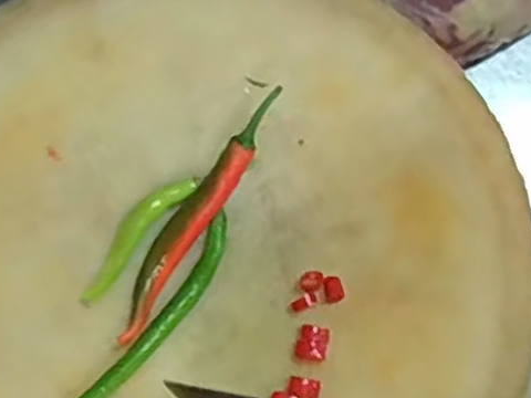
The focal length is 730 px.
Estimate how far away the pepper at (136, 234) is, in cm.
44.7
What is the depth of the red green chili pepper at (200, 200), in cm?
42.6
